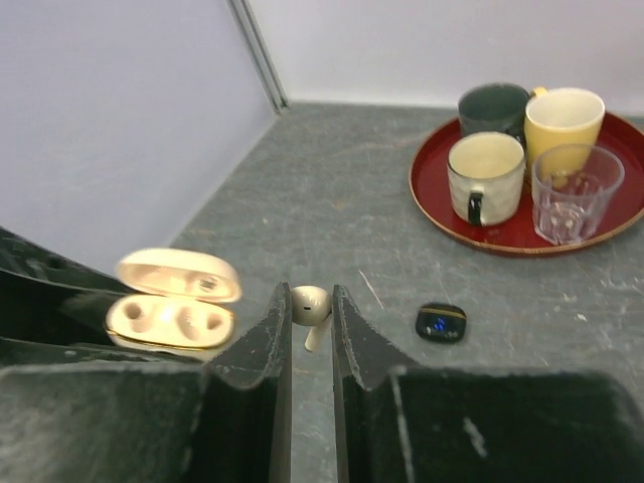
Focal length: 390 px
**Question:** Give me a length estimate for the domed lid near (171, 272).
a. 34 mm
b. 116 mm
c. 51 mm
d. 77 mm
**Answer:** c

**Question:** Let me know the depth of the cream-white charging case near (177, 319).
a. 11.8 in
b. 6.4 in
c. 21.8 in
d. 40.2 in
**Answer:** b

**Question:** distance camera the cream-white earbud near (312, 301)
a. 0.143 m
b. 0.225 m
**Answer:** a

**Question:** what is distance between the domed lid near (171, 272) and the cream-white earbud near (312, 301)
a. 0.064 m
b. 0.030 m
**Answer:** a

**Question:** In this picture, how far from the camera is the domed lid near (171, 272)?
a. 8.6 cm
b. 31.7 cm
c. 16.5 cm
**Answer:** c

